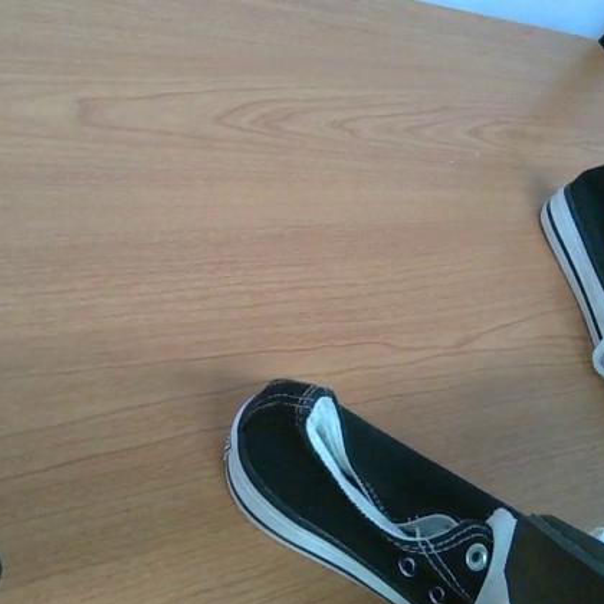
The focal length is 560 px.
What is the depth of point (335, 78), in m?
0.450
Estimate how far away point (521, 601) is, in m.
0.097
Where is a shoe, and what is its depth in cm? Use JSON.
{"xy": [321, 481], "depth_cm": 21.8}
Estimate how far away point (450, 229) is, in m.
0.409
